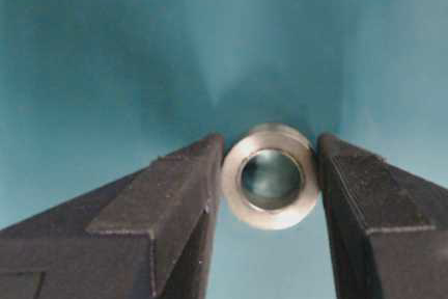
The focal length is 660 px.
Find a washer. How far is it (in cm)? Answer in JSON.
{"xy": [270, 177], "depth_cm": 16.8}
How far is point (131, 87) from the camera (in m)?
0.163
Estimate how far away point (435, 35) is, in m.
0.163
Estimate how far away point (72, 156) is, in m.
0.166
